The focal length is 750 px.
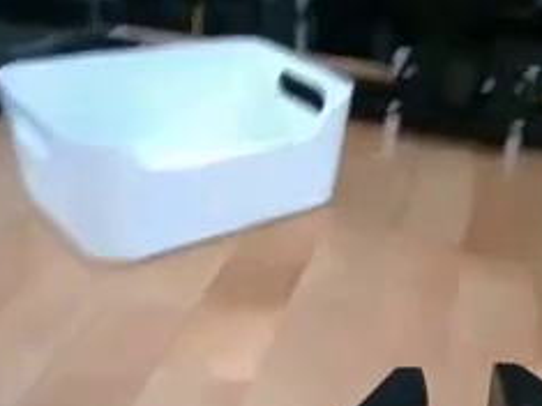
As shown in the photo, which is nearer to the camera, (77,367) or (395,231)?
(77,367)

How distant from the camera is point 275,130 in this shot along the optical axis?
0.576m

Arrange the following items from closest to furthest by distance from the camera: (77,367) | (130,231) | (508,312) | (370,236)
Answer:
1. (77,367)
2. (508,312)
3. (130,231)
4. (370,236)

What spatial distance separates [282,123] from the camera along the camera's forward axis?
56.7 centimetres

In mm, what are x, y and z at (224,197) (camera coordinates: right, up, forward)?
(-26, 3, 466)

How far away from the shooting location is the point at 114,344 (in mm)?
380

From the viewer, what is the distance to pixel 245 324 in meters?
0.394

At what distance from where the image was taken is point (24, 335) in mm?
388

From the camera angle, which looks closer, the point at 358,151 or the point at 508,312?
the point at 508,312

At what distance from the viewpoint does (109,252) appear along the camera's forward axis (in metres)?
0.448

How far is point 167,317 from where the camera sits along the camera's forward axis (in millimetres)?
401

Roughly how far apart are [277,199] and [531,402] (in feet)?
1.337

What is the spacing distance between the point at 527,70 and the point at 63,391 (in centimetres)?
46.6

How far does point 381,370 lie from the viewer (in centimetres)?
35.9

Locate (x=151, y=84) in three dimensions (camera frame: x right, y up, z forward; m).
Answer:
(-0.083, 0.083, 0.562)

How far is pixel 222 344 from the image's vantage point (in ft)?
1.241

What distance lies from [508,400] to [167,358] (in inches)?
11.74

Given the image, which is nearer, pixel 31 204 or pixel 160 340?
pixel 160 340

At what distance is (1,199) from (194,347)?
20.5cm

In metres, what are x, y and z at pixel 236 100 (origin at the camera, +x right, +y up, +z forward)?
(-0.024, 0.077, 0.590)

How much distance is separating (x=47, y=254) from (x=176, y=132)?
165 mm

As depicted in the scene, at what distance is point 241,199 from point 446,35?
262 millimetres

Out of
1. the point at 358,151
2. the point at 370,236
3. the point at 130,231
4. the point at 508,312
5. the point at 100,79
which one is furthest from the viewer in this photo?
the point at 358,151
